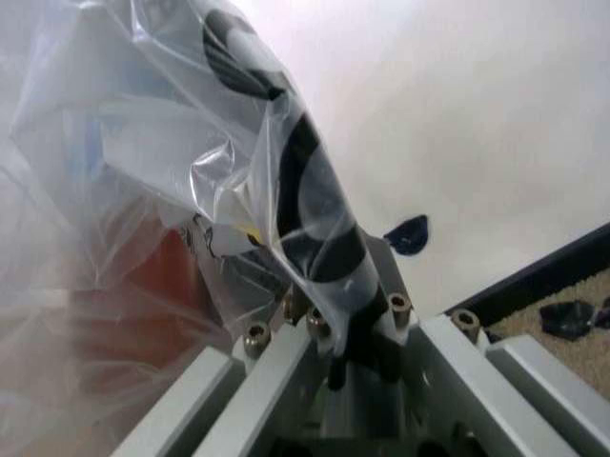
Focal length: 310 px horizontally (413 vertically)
### I want the one farther from the camera, the point at (x=512, y=210) or the point at (x=510, y=69).
point at (x=512, y=210)

### I want the one farther from the camera, the point at (x=565, y=233) or the point at (x=451, y=51).
point at (x=565, y=233)

### What is the distance between the point at (x=294, y=50) and the point at (x=510, y=69), measured point to point (cm)? Leave out the unit.
24.8

